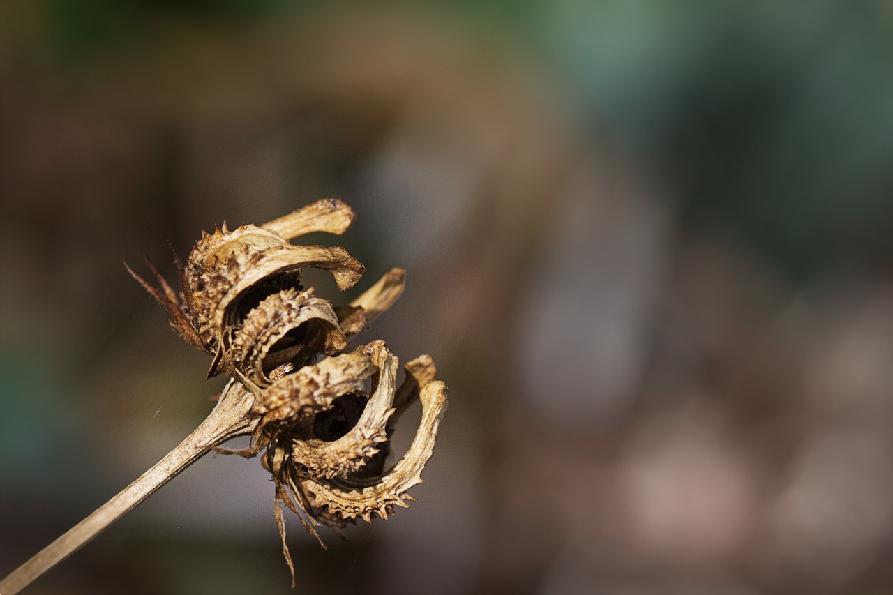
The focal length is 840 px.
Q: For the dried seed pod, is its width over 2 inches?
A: No.
